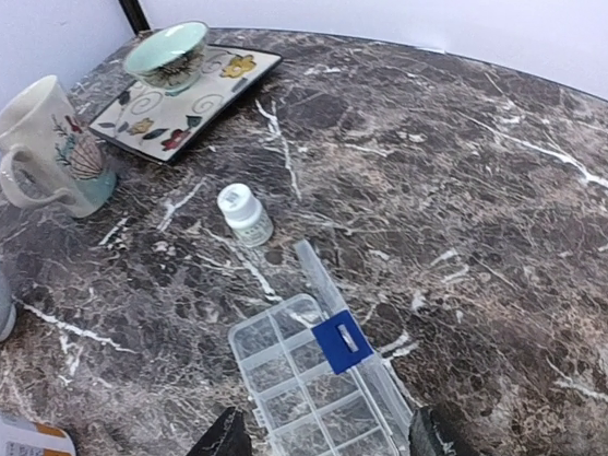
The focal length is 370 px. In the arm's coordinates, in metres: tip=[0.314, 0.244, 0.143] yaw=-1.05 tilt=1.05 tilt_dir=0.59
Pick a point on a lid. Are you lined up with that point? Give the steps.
Lid: at (333, 425)
Spot straight below the gripper: (359, 445)
Offset right in the picture ≈ -0.016 m
Offset up in the picture ≈ 0.013 m
Picture right, in the arm's axes = (cos(yaw), sin(yaw)) = (cos(-1.05), sin(-1.05)) = (0.498, -0.867)
Picture up, in the arm's axes = (-sin(yaw), cos(yaw)) = (0.867, 0.498)
Move = offset right × picture right + offset up × picture up = -0.016 × (0.498, -0.867) + 0.013 × (0.867, 0.498) = (0.003, 0.020) m
Goal = tip + move = (0.314, 0.244) + (0.003, 0.020) = (0.317, 0.264) m
Length of the move = √(0.003² + 0.020²) = 0.02022 m
Lined up (within 0.02 m)? 0.02022 ≥ 0.02, so no
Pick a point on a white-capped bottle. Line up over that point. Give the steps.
White-capped bottle: at (243, 211)
Spot straight below the gripper: (359, 445)
Offset right in the picture ≈ -0.074 m
Offset up in the picture ≈ 0.152 m
Picture right, in the arm's axes = (cos(yaw), sin(yaw)) = (cos(-1.05), sin(-1.05)) = (0.498, -0.867)
Picture up, in the arm's axes = (-sin(yaw), cos(yaw)) = (0.867, 0.498)
Move = offset right × picture right + offset up × picture up = -0.074 × (0.498, -0.867) + 0.152 × (0.867, 0.498) = (0.095, 0.140) m
Goal = tip + move = (0.314, 0.244) + (0.095, 0.140) = (0.409, 0.384) m
Length of the move = √(0.095² + 0.140²) = 0.169 m
Lined up to begin with (within 0.02 m)? 0.169 ≥ 0.02, so no
